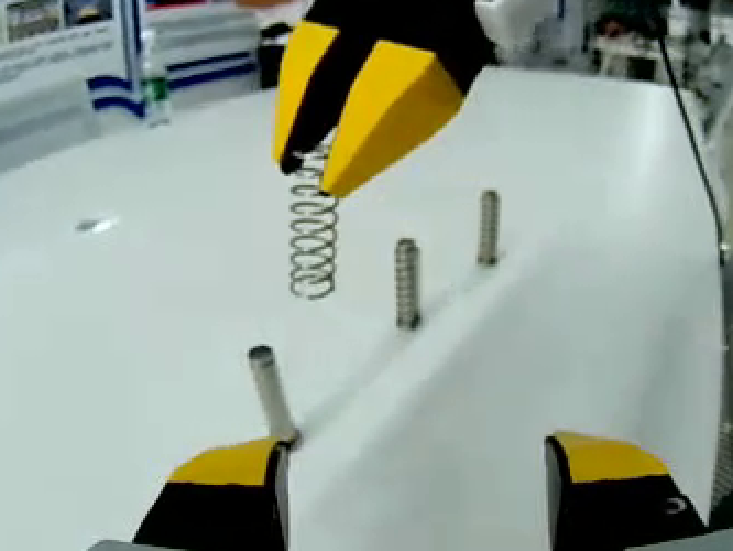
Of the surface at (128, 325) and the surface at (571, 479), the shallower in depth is the surface at (571, 479).
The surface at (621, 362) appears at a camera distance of 242 millimetres.
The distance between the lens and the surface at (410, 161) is 581 millimetres.
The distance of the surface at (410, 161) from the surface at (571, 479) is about 533 millimetres.
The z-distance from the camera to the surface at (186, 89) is 2262 millimetres.
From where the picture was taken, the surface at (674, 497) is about 67 millimetres away.
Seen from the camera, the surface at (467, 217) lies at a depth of 430 millimetres.
